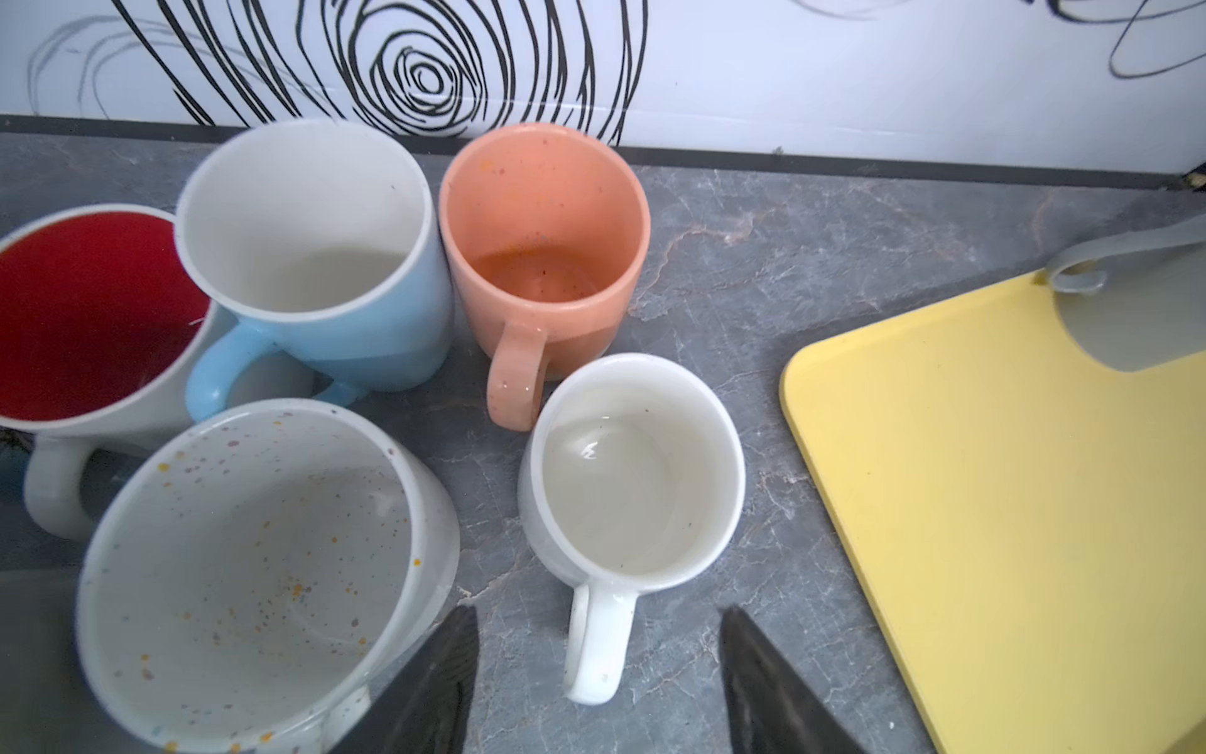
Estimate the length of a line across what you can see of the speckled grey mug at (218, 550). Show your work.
Actual span ≈ 9.0 cm
Edges: (130, 478), (372, 677)
Apparent span = sqrt((372 - 130)^2 + (677 - 478)^2) = 313 px
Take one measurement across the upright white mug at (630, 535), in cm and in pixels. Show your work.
Actual span ≈ 7.0 cm
Edges: (524, 455), (689, 580)
Apparent span = sqrt((689 - 524)^2 + (580 - 455)^2) = 207 px
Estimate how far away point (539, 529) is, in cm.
15.6
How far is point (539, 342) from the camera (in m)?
0.168
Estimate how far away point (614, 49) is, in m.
0.292
